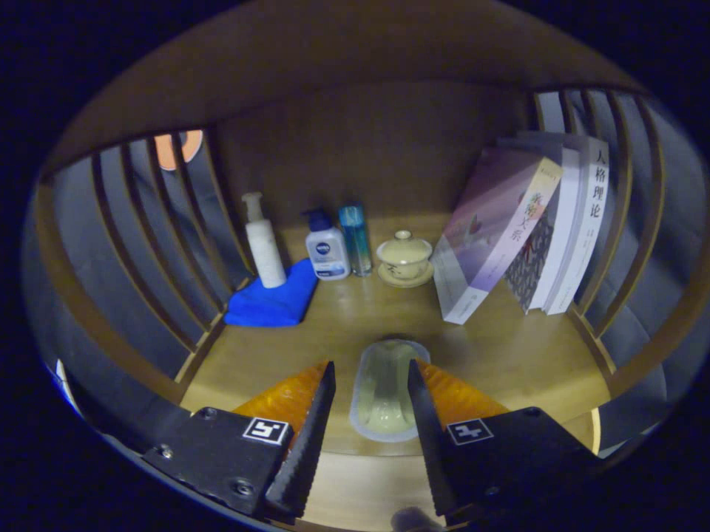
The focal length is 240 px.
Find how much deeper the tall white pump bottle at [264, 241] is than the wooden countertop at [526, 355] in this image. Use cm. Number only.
17.4
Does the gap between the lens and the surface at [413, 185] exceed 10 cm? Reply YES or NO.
YES.
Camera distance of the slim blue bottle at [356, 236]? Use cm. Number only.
36.0
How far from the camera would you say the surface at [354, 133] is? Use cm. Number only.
29.0
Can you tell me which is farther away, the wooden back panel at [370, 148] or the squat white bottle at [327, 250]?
squat white bottle
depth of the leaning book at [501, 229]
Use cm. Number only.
19.8
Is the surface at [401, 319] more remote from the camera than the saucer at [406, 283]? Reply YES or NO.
NO.
